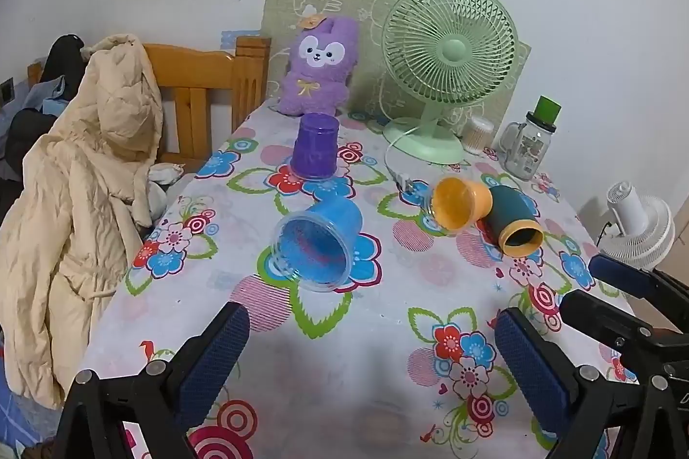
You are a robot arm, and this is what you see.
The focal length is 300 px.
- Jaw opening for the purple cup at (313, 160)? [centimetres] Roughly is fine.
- Close to 6 centimetres.
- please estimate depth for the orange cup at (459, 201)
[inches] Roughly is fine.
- The orange cup at (459, 201) sits about 15 inches away.
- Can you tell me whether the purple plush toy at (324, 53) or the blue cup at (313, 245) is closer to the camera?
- Should be the blue cup.
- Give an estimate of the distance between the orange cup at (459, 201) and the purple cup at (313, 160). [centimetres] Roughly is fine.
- Roughly 20 centimetres in a straight line.
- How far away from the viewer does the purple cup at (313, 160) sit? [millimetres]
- That's 385 millimetres.
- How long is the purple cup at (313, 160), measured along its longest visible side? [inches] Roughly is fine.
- Maybe 4 inches.
